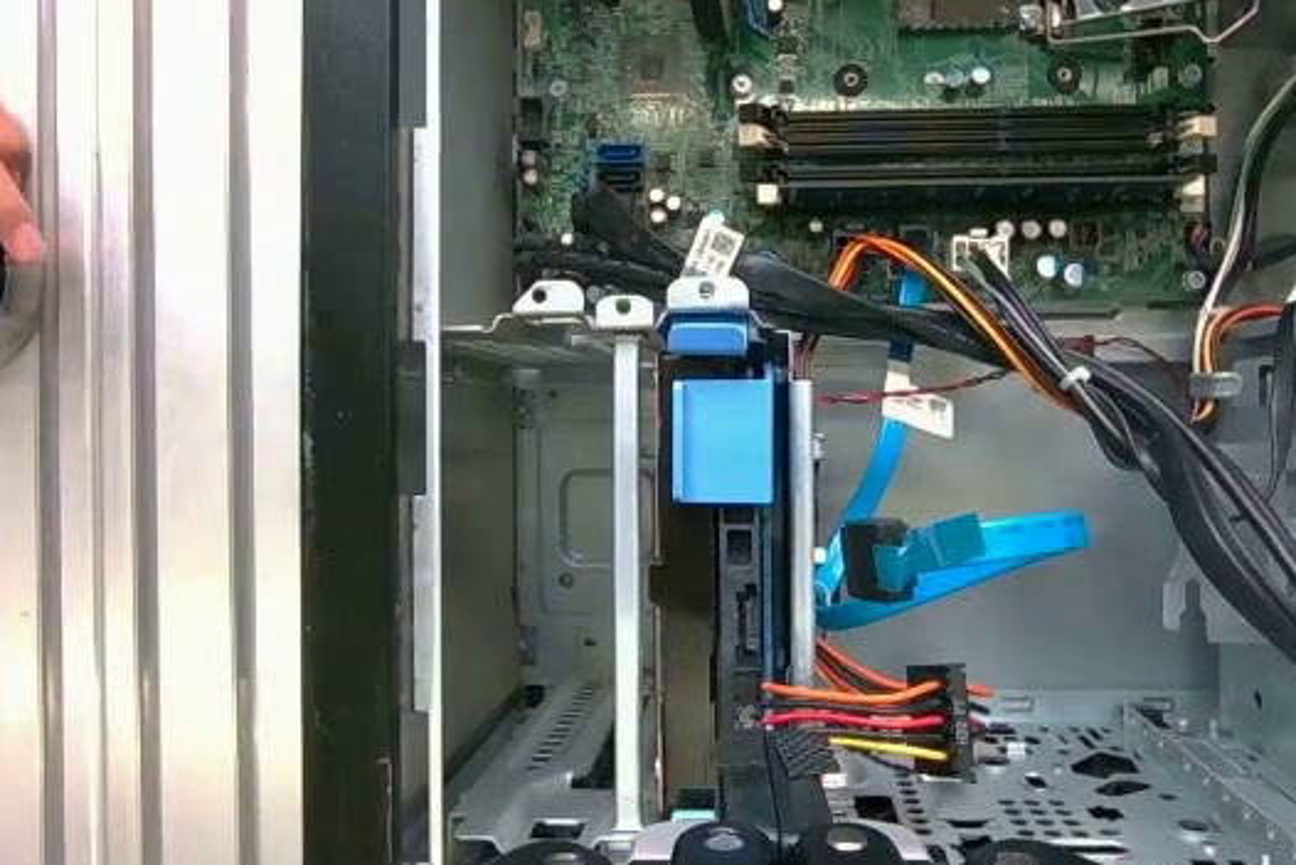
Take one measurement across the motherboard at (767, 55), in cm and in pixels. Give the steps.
Real span: about 24.3 cm
Edges: (521, 55), (1208, 55)
Apparent span = 1208 - 521 = 687 px
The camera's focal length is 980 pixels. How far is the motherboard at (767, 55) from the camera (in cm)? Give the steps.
Distance from the camera = focal length * real span / apparent span = 980 * 24.3 / 687 = 34.7 cm
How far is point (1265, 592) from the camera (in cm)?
23.2
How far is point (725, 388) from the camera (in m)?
0.208
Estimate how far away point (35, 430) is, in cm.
38.4
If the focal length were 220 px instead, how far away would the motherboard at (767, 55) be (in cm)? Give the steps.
Distance from the camera = focal length * real span / apparent span = 220 * 24.3 / 687 = 7.8 cm
